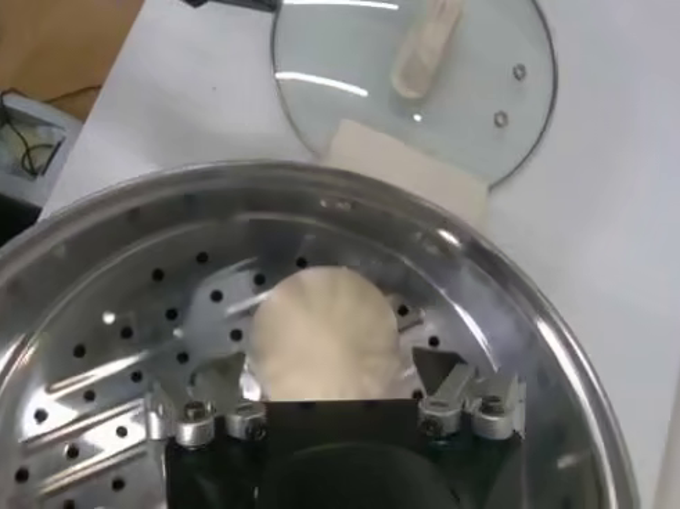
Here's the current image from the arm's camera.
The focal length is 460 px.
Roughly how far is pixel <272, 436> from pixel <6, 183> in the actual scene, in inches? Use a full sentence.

Pixel <272, 436> and pixel <6, 183> are 37.0 inches apart.

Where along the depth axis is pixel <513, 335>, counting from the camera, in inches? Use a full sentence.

From the viewpoint of this photo, pixel <513, 335> is 8.7 inches away.

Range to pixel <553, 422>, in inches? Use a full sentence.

From where the picture was taken, pixel <553, 422> is about 8.3 inches away.

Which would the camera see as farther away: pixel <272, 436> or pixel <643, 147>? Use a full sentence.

Of pixel <272, 436> and pixel <643, 147>, the camera is farther from pixel <643, 147>.

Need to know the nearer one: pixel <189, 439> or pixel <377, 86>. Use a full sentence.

Out of pixel <189, 439> and pixel <377, 86>, closest to the camera is pixel <189, 439>.

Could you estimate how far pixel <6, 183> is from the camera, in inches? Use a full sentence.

From where the picture was taken, pixel <6, 183> is about 32.8 inches away.

